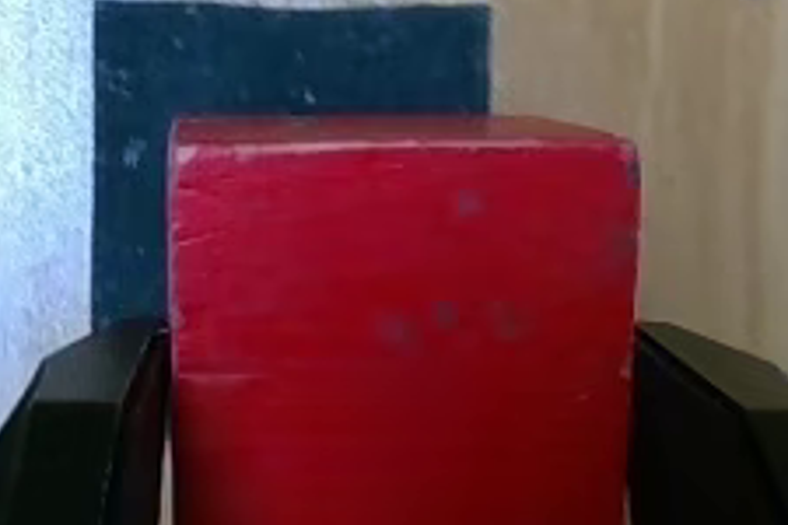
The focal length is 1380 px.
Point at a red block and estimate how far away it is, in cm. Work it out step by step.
Position in the image: (404, 372)
Endpoints: (173, 355), (632, 355)
Size in pixels = 632 - 173 = 459 px
True size ≈ 3.8 cm
Distance from the camera = focal length * true size / size in pixels = 1380 * 3.8 / 459 = 11.4 cm
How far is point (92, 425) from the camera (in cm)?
9.8
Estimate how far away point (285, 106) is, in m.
0.170
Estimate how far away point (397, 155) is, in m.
0.111
